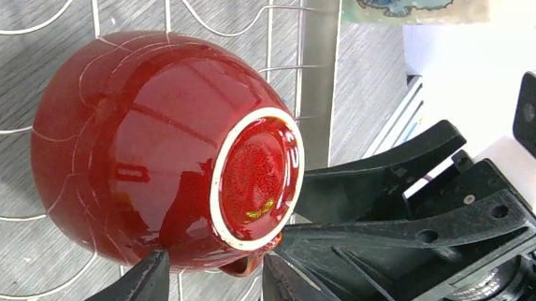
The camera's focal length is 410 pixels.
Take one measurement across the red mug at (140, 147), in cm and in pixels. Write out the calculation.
Real size ≈ 10.7 cm
Opposite edges: (31, 136), (303, 164)
Size in the image = √((303 - 31)² + (164 - 136)²) = 273 px
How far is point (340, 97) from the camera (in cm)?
43.9
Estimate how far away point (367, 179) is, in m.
0.251
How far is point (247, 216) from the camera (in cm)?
14.9
